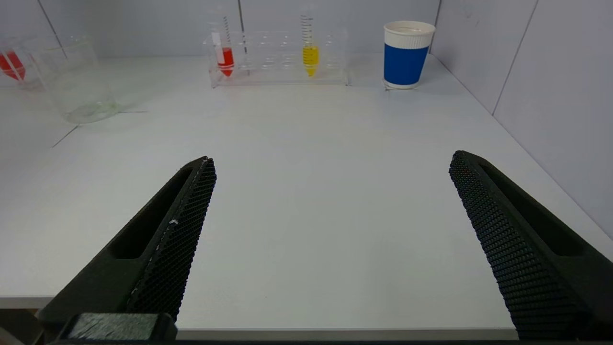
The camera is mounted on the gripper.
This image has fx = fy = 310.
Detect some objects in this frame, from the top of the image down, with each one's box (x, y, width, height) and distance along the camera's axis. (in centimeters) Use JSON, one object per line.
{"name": "blue paper cup", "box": [384, 21, 51, 68], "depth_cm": 46.7}
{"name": "clear test tube rack", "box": [204, 28, 145, 60], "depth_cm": 60.9}
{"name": "clear plastic cup", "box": [26, 35, 92, 89], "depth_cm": 39.9}

